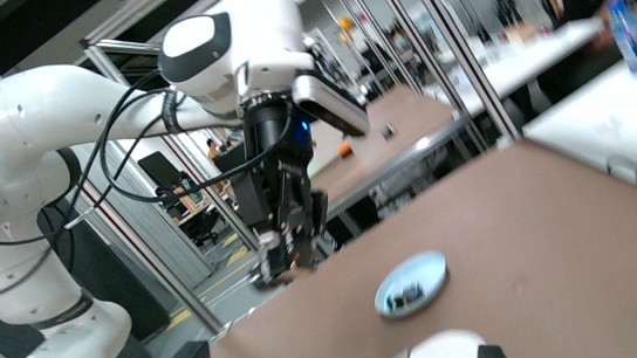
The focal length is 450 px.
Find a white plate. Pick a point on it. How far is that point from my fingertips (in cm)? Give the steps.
Where the fingertips would meet: pixel (347, 353), depth ≈ 16.4 cm
White plate: pixel (425, 269), depth ≈ 101.7 cm
Forward = object depth - fingertip depth = 101.7 - 16.4 = 85.3 cm
Right of the fingertips ≈ 11.8 cm
Down from the fingertips ≈ 12.1 cm
Distance = sqrt(forward^2 + right^2 + down^2) = sqrt(85.3^2 + 11.8^2 + 12.1^2) = 87.0 cm
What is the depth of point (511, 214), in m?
1.020
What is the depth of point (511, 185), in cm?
113.7
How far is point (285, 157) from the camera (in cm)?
44.7
